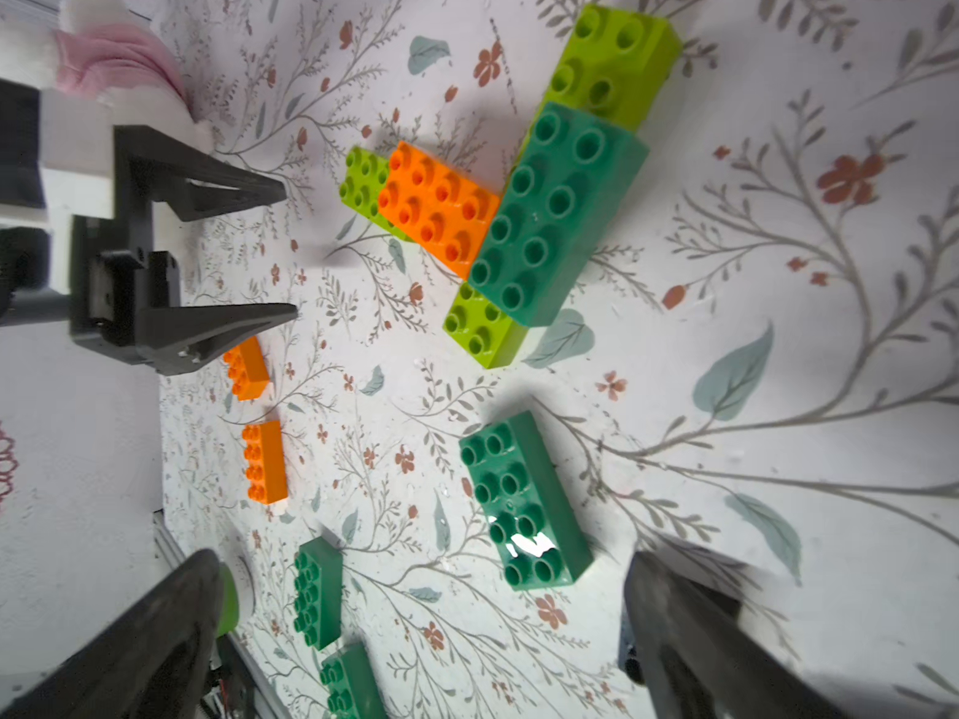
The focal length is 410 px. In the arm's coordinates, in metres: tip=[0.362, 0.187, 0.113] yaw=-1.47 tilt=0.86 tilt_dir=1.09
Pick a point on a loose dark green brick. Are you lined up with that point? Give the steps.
Loose dark green brick: pixel (525, 499)
Spot straight below the gripper: (601, 470)
Offset right in the picture ≈ -0.023 m
Offset up in the picture ≈ -0.013 m
Picture right, in the arm's axes = (cos(yaw), sin(yaw)) = (cos(-1.47), sin(-1.47)) = (0.101, -0.995)
Picture up, in the arm's axes = (-sin(yaw), cos(yaw)) = (0.995, 0.101)
Move = offset right × picture right + offset up × picture up = -0.023 × (0.101, -0.995) + (-0.013) × (0.995, 0.101) = (-0.015, 0.022) m
New position = tip + move = (0.362, 0.187) + (-0.015, 0.022) = (0.347, 0.209) m
Length of the move = √((-0.015)² + 0.022²) = 0.027 m
Lined up (within 0.02 m)? 0.027 ≥ 0.02, so no
